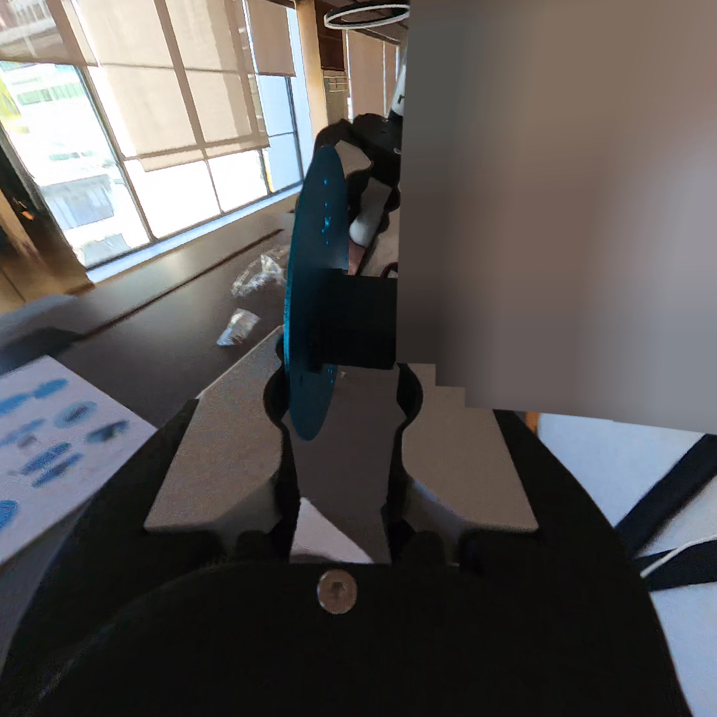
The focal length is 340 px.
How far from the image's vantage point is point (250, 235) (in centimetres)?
86.5

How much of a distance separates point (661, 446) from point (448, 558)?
0.695 feet

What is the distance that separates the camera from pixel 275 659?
0.143 ft

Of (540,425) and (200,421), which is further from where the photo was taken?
(540,425)

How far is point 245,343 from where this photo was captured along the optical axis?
0.45 meters

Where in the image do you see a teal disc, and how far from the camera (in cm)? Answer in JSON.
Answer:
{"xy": [315, 293], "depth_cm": 11.8}

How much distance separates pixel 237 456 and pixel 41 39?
432.2 centimetres

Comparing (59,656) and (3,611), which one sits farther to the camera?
(3,611)

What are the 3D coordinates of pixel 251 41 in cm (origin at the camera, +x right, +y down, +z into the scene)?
(-145.0, -423.7, 441.0)

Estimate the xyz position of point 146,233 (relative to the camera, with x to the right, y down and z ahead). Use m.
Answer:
(-2.416, -1.425, 3.731)

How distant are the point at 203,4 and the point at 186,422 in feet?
18.78

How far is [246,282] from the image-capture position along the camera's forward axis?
59.1 cm

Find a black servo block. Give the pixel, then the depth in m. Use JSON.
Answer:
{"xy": [359, 319], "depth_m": 0.125}

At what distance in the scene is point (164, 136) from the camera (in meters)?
3.69

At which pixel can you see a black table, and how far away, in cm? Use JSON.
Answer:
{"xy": [163, 302], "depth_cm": 56.9}

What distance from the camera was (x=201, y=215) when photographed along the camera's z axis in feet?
14.46

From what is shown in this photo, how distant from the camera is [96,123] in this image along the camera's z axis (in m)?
3.08

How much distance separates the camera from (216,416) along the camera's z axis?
86 millimetres

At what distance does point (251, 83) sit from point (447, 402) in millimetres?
6079
